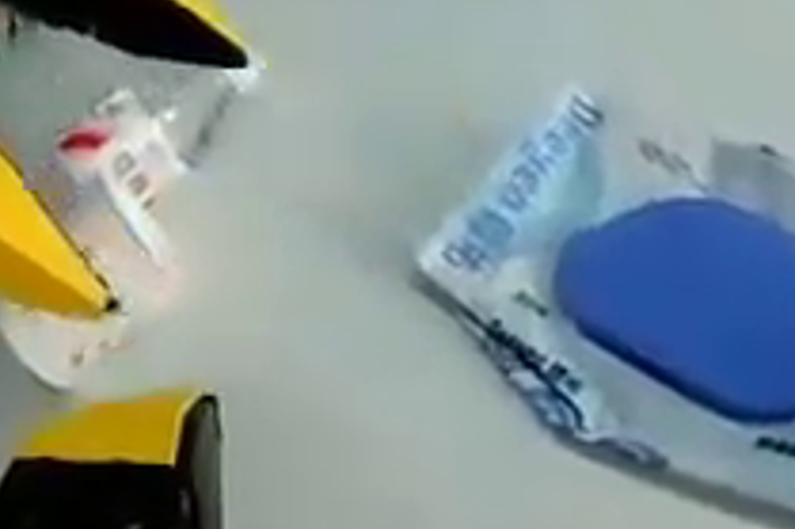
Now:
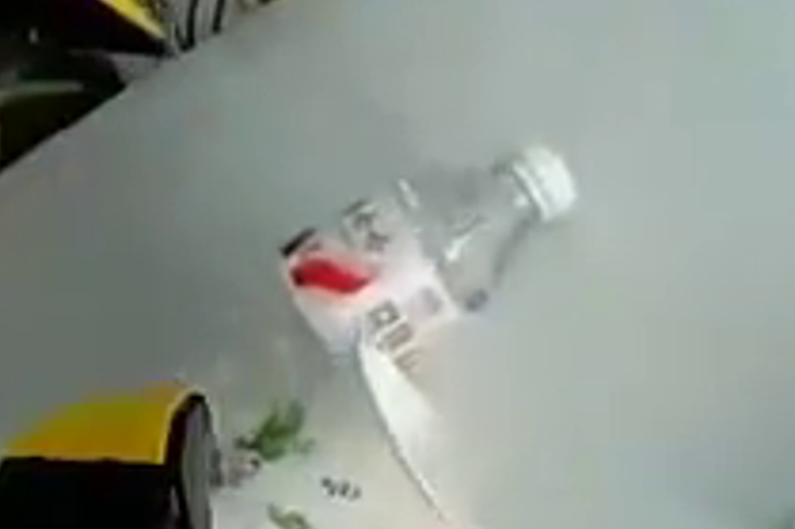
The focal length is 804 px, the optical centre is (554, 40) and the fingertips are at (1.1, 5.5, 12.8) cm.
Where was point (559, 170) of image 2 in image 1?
[279, 84]
